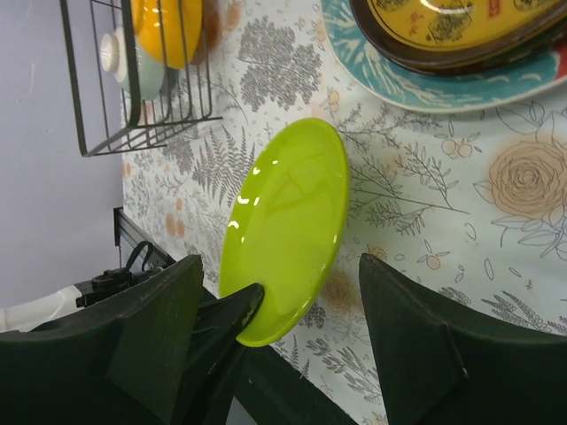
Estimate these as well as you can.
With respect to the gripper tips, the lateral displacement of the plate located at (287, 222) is 0.4 centimeters to the right.
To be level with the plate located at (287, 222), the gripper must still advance 7.4 centimeters.
